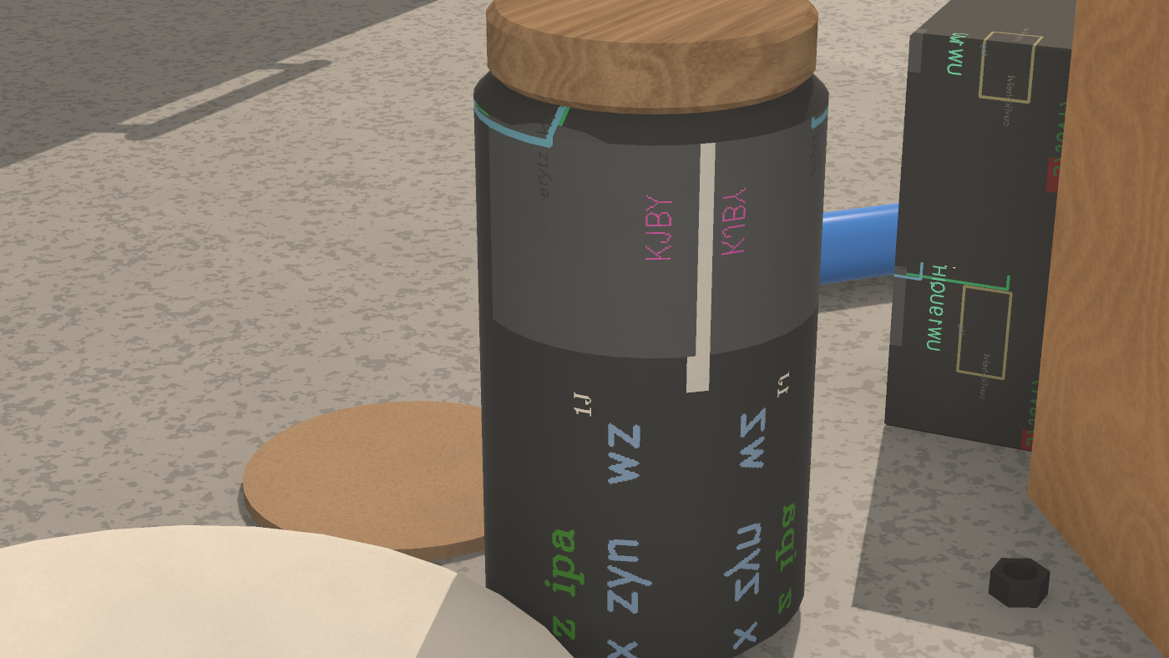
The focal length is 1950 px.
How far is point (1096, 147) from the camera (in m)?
0.48
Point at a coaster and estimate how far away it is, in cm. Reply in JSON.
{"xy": [377, 478], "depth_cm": 53.7}
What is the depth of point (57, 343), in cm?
63.2
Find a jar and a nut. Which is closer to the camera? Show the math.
Jar: at (649, 316), depth: about 41.3 cm
Nut: at (1019, 582), depth: about 48.0 cm
Compare the depths: 41.3 < 48.0
Answer: jar
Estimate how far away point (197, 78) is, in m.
0.92
